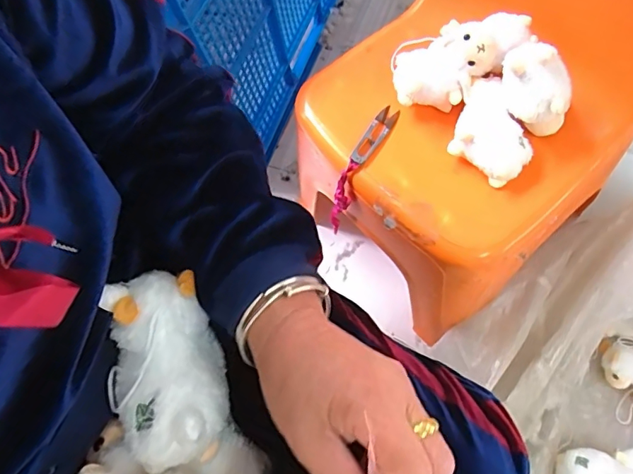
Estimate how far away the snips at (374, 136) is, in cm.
56.4
